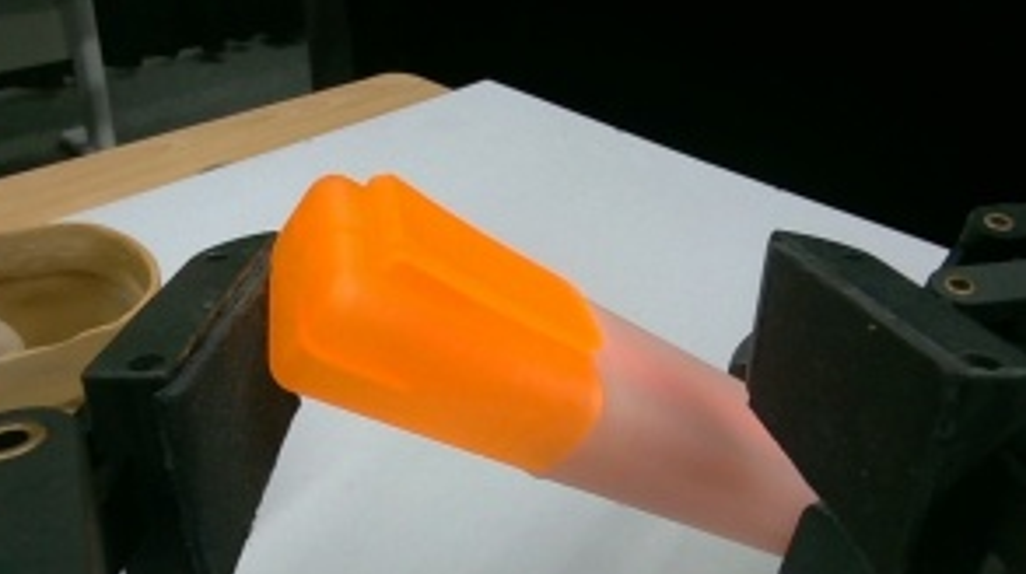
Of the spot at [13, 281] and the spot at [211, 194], the spot at [13, 281] is higher.
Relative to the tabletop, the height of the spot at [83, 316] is 4.8 cm.
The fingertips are 14.3 cm off the tabletop.
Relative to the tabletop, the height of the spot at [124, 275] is 6.7 cm.
